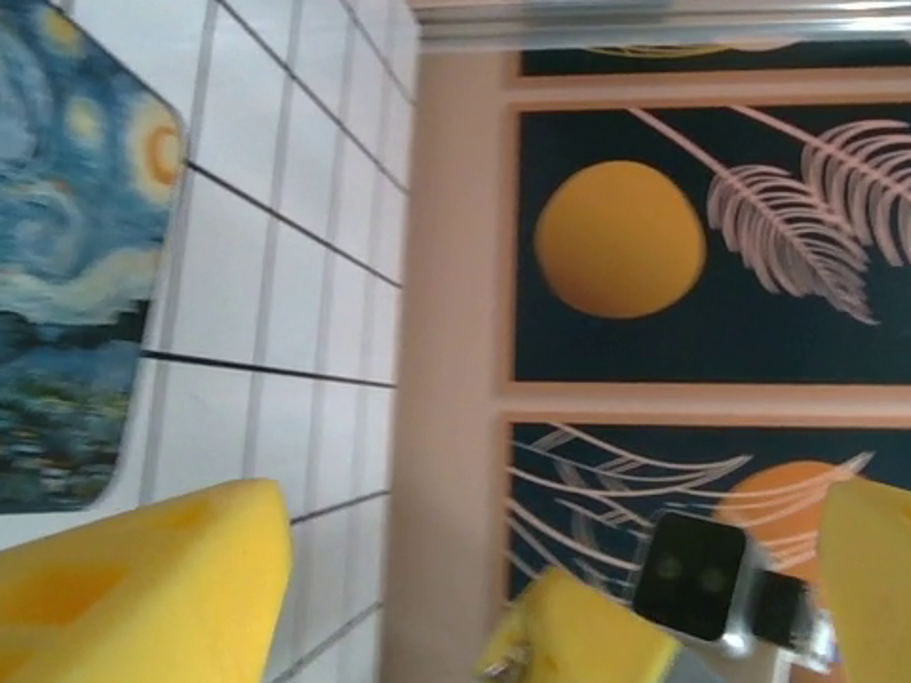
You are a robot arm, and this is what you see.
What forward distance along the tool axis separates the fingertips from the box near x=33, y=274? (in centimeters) roughly 9.8 centimeters
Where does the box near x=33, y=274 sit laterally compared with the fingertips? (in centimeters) left 13.3 centimeters
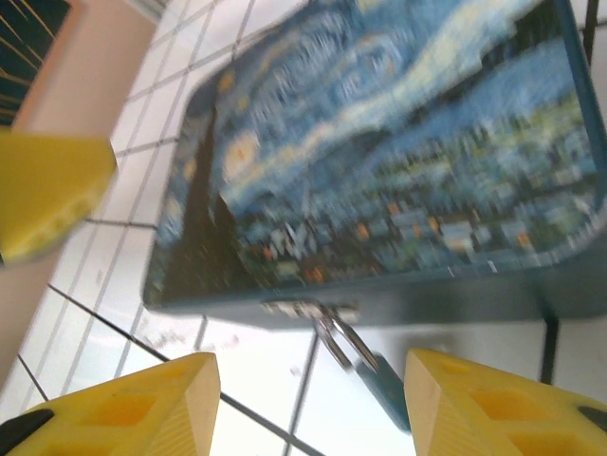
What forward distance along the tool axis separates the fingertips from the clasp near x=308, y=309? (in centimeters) roughly 2.7 centimeters
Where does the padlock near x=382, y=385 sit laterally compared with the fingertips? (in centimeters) right 2.6 centimeters
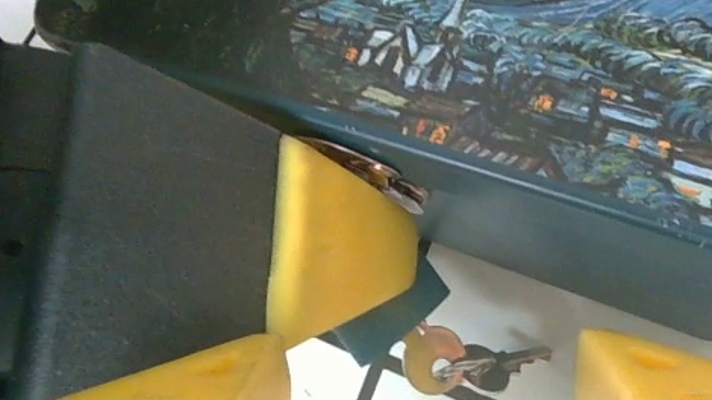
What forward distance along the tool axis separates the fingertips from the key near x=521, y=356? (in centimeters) roughly 4.8 centimeters
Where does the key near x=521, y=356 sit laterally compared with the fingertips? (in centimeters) right 2.5 centimeters
